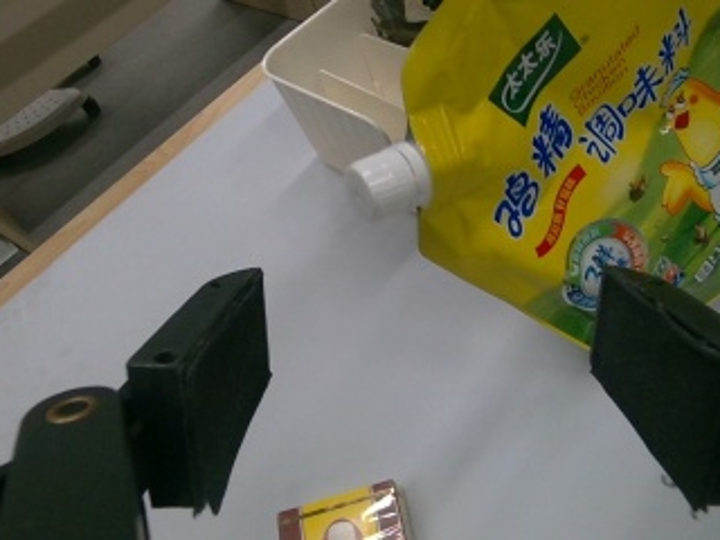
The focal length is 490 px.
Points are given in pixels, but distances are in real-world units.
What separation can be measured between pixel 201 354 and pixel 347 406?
21.8 centimetres

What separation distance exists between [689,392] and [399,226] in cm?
27.2

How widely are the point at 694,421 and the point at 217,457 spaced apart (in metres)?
0.073

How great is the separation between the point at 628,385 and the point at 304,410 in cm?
22.0

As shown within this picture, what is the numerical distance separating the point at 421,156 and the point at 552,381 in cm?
16.5

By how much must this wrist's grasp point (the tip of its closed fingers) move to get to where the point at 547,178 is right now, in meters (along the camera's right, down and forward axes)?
(0.056, -0.042, 0.068)

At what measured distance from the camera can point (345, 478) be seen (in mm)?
257

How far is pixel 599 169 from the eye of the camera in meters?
0.190

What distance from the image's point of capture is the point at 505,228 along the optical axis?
0.176 meters

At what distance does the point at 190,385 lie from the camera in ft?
0.223

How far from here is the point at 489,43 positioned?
6.04 inches

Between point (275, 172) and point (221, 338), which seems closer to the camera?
point (221, 338)

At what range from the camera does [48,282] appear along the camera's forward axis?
0.401 meters

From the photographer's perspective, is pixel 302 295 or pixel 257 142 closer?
pixel 302 295

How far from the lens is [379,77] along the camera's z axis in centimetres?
39.2

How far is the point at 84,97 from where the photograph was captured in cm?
166.3

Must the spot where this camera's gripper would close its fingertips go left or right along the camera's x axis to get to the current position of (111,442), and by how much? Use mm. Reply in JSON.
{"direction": "left", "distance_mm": 44}

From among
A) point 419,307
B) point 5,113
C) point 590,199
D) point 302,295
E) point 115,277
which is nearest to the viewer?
point 590,199

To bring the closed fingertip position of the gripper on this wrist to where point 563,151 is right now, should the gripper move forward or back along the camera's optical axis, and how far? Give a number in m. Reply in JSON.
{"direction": "forward", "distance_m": 0.068}

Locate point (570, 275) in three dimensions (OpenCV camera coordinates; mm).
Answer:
(84, 2, 192)

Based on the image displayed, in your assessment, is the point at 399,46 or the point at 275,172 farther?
the point at 275,172

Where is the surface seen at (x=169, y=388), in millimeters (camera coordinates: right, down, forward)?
(-26, 16, 67)

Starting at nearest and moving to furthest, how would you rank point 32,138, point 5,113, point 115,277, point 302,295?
point 302,295
point 115,277
point 5,113
point 32,138

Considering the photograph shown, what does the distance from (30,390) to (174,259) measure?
0.130 meters

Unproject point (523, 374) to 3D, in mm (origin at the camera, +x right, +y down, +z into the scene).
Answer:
(88, 56, 260)

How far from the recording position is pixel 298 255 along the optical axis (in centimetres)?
34.8

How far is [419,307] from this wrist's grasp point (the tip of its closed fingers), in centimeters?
18.9
